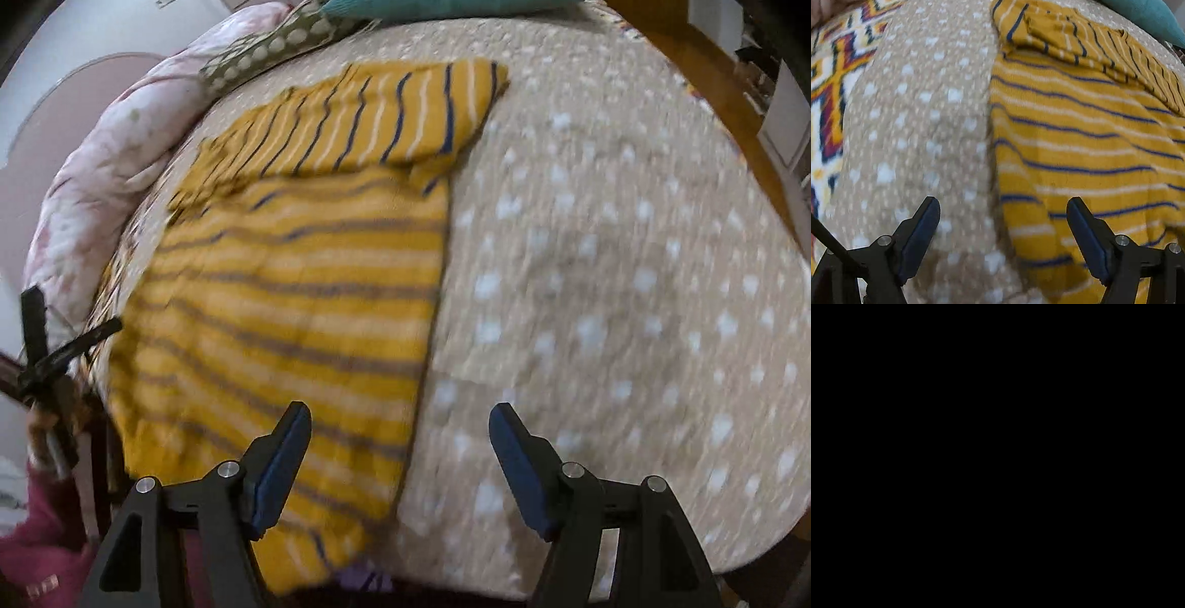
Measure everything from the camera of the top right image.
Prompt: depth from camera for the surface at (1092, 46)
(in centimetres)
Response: It's about 23.0 cm away.

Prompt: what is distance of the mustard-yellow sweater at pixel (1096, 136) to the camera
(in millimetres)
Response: Around 185 mm.

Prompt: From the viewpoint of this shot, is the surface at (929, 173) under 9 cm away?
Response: No.

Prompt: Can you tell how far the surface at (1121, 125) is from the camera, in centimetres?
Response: Depth: 20.2 cm.

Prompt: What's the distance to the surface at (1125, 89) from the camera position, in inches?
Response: About 8.8 in.

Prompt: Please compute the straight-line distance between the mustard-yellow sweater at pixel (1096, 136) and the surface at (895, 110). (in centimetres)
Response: Roughly 19.8 cm.

